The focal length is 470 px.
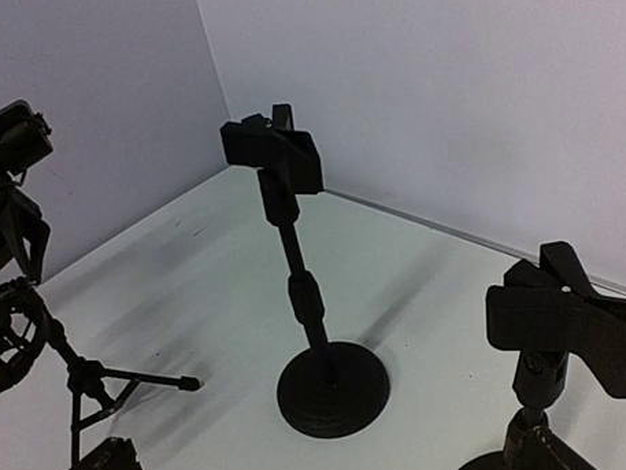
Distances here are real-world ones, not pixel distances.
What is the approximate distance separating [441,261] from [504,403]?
220mm

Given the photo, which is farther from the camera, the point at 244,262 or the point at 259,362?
the point at 244,262

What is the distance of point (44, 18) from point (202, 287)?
503 millimetres

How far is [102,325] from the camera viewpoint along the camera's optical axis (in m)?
0.607

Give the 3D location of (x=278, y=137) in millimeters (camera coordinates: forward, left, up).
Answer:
(270, 20, 56)

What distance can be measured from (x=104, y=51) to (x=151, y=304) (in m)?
0.437

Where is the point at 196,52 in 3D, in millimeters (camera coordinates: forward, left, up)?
(829, 222, 343)

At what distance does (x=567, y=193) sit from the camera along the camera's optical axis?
1.575ft

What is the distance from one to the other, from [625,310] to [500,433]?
27.2 cm

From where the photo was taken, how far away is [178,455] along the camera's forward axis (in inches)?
16.38

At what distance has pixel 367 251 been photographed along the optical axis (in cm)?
61.8

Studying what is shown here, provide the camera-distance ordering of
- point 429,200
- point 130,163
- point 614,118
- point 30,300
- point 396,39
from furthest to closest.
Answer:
point 130,163, point 429,200, point 396,39, point 614,118, point 30,300

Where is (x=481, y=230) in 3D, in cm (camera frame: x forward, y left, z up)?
(60.8, -22.7, 0.5)

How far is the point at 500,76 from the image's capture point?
467 millimetres

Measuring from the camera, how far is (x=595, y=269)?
1.624ft

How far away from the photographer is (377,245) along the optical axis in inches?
24.58

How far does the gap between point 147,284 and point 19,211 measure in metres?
0.313

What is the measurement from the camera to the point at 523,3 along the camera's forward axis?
39.9 centimetres

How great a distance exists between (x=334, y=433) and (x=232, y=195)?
529 millimetres

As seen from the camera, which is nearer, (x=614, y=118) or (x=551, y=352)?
(x=551, y=352)

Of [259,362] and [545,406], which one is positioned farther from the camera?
[259,362]

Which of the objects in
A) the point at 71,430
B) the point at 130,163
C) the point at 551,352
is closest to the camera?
the point at 551,352

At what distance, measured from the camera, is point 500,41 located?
0.445m
